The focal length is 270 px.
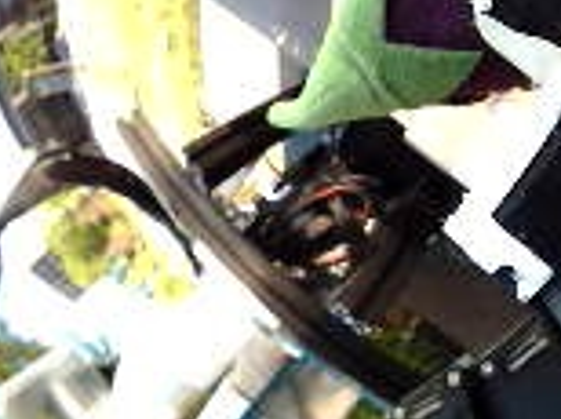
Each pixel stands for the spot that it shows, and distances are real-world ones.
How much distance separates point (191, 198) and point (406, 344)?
198.1 centimetres

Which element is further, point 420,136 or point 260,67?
point 260,67

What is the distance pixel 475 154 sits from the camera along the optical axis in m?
0.20

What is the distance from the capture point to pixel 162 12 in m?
1.70

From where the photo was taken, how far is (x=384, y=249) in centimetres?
29.1

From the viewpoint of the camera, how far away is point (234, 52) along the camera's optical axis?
4.364 ft

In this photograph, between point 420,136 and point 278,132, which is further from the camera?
point 278,132

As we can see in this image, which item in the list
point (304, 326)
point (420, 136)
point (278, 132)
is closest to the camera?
point (420, 136)

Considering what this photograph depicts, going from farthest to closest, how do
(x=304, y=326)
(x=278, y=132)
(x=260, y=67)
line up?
1. (x=260, y=67)
2. (x=278, y=132)
3. (x=304, y=326)

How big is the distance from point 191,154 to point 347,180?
250 mm

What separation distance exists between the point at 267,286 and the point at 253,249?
0.04 meters

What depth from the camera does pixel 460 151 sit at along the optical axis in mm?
213

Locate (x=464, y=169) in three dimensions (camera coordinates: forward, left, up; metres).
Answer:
(0.223, -0.174, 0.035)

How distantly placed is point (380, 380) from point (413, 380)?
0.04m

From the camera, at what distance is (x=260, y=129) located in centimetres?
35.6

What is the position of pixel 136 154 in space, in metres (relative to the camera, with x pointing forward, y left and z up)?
(0.385, 0.206, 0.067)

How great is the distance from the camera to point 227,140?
343mm

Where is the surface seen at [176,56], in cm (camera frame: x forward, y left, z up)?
(188.0, 83.0, 105.1)

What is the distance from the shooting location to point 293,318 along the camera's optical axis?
298 mm

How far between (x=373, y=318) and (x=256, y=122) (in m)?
0.27

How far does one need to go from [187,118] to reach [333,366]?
2481mm

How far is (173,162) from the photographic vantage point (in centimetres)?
37.8

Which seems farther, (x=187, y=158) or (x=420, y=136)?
(x=187, y=158)
